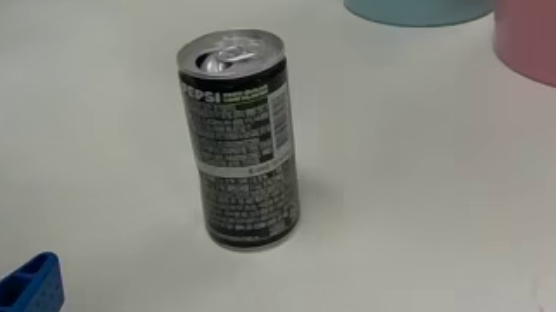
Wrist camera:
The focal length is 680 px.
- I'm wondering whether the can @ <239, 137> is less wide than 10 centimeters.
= Yes
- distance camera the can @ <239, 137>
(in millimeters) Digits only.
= 318
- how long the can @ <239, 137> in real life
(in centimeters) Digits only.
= 11.3
